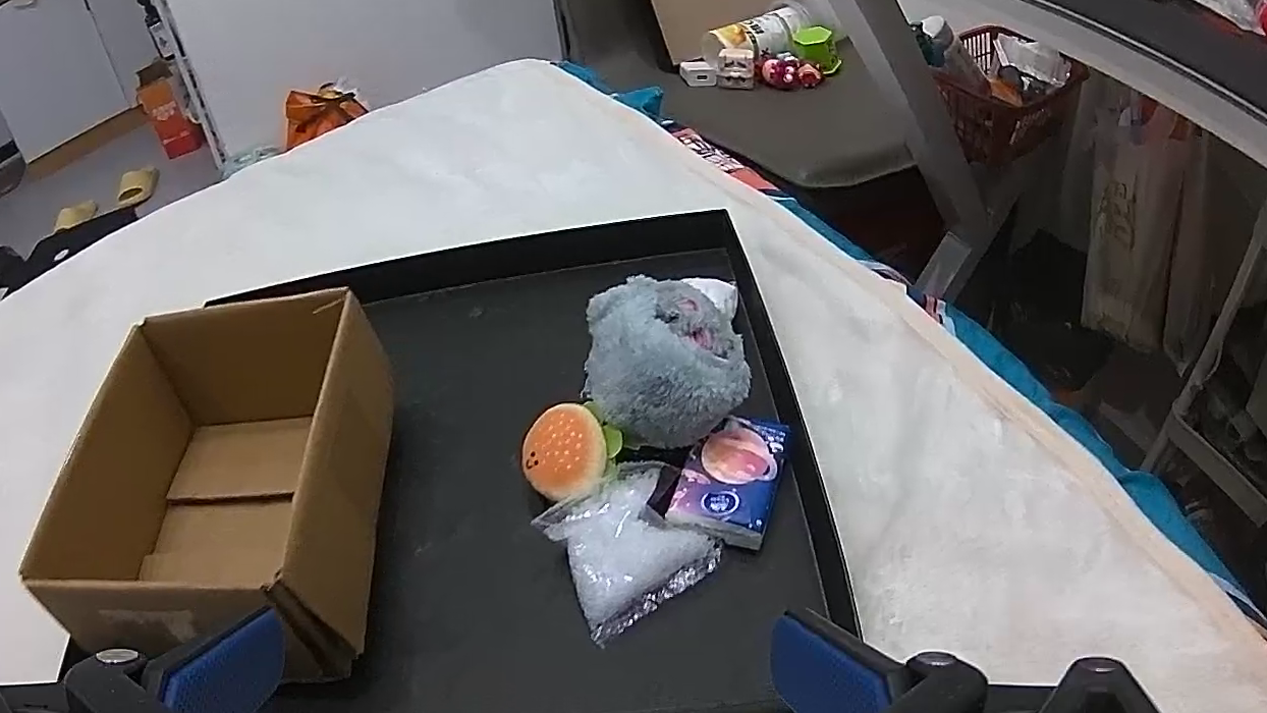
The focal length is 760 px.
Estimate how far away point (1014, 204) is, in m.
0.665
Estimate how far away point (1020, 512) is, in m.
0.311
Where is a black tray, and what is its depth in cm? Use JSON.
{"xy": [479, 636], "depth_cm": 33.7}
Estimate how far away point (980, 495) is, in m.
0.326
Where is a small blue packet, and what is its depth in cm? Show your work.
Pixel: (733, 475)
Endpoints: (686, 461), (775, 490)
Apparent size = √((775 - 686)² + (490 - 461)²) = 94 px
Actual size ≈ 4.5 cm
Depth = focal length · actual size / apparent size = 760 · 4.5 / 94 = 36.4 cm
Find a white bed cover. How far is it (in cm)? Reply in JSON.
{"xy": [988, 539], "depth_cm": 31.0}
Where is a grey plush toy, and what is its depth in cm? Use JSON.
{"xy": [665, 369], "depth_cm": 33.4}
